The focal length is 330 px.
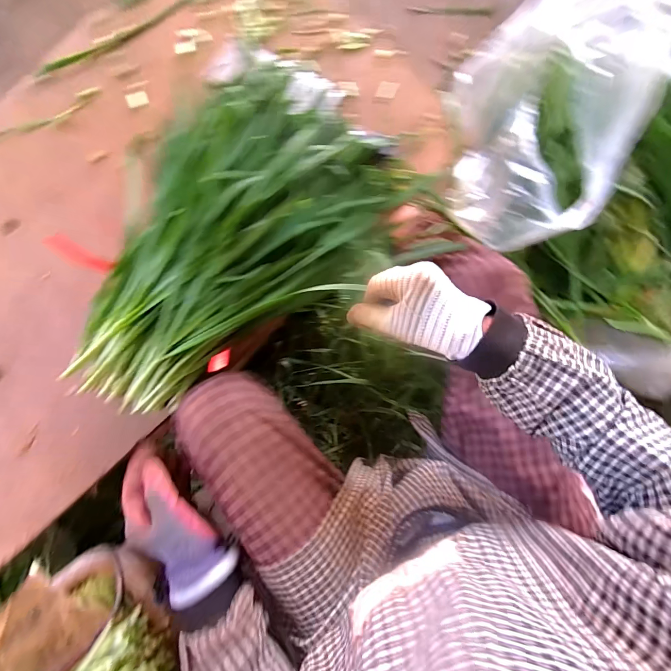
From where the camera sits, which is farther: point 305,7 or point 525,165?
point 305,7

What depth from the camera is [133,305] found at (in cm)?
34.7

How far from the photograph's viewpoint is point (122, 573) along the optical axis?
42.4cm

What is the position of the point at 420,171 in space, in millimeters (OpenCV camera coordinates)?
(105, -202, 401)

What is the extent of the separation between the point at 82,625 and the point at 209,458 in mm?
322

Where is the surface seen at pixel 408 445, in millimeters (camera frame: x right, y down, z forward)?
(135, 203, 602)

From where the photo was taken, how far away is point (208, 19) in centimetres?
43.8

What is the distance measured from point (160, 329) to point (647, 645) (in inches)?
16.40

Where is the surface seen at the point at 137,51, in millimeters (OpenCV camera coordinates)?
(-276, -395, 453)

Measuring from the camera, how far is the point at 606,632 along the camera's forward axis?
0.589 feet

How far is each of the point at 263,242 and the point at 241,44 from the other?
0.941 feet

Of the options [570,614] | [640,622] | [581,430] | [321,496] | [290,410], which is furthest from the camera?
[290,410]

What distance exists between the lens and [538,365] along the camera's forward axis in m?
0.265

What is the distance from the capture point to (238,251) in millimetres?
351

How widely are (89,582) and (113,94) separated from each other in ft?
2.198

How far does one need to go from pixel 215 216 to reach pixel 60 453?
393 millimetres

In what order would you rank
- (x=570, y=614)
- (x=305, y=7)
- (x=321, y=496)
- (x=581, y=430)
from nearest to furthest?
(x=570, y=614) < (x=581, y=430) < (x=321, y=496) < (x=305, y=7)

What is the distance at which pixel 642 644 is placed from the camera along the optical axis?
16.4 cm

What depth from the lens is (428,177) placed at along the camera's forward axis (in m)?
0.399

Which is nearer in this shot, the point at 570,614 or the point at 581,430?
the point at 570,614

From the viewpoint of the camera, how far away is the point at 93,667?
14.41 inches

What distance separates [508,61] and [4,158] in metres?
0.722

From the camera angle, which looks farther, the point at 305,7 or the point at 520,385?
the point at 305,7
